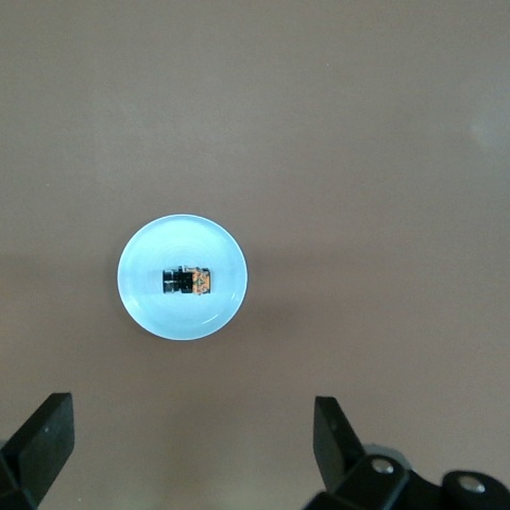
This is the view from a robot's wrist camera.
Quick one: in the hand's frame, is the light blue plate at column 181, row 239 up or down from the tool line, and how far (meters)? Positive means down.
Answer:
-0.035
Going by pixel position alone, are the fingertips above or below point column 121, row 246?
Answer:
below
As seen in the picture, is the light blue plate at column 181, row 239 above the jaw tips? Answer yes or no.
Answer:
yes
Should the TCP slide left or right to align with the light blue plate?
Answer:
left
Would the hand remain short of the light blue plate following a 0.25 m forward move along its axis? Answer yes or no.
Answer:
yes
